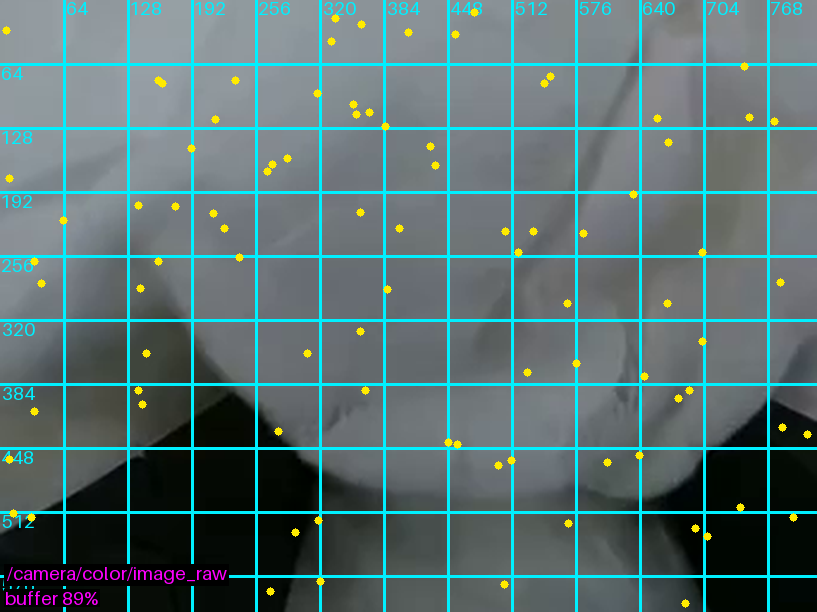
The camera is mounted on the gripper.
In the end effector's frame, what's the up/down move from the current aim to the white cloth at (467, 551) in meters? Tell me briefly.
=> Jog 0.005 meters down.
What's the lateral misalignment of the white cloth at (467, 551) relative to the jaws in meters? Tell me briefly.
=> 0.003 meters to the left.
